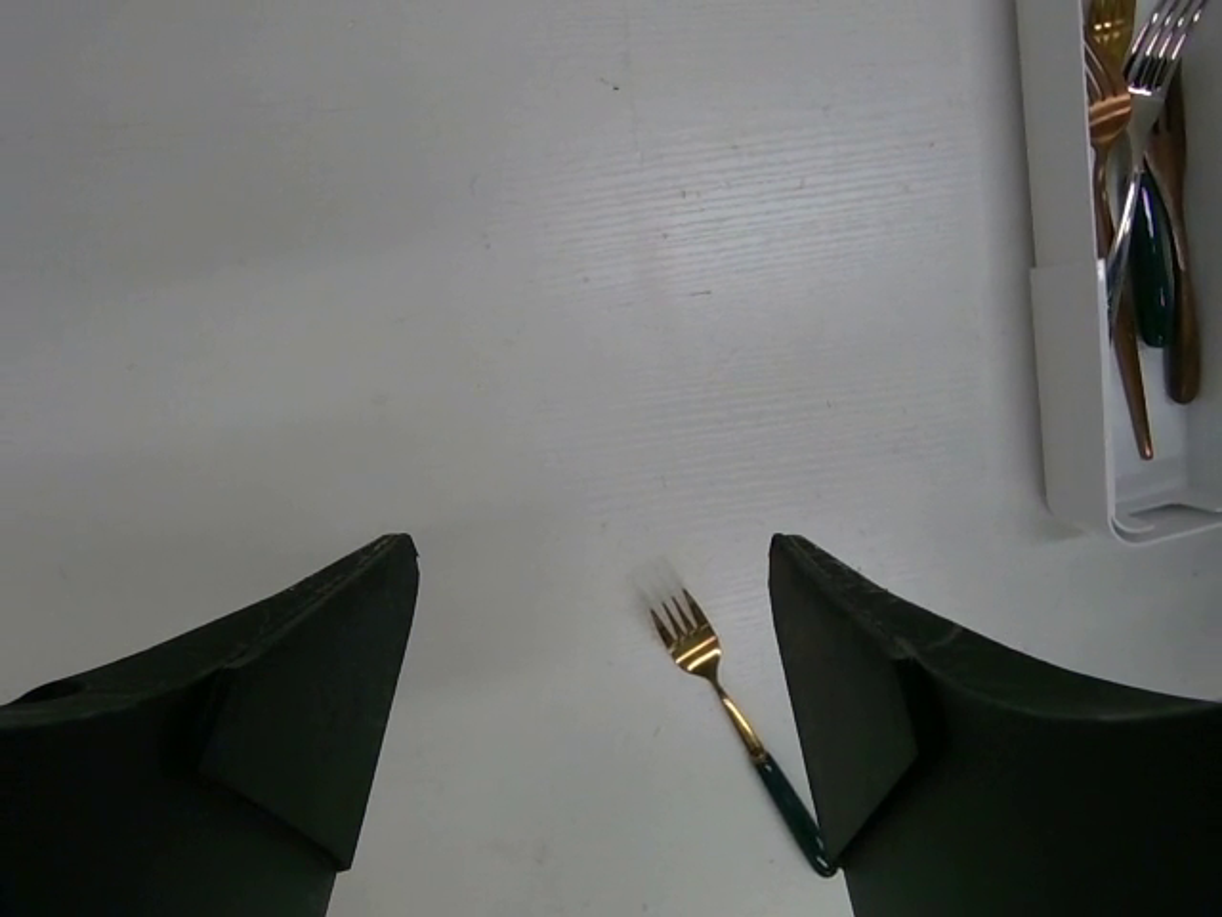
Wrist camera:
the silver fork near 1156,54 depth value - 13.2 inches
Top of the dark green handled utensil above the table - 0.6 inches
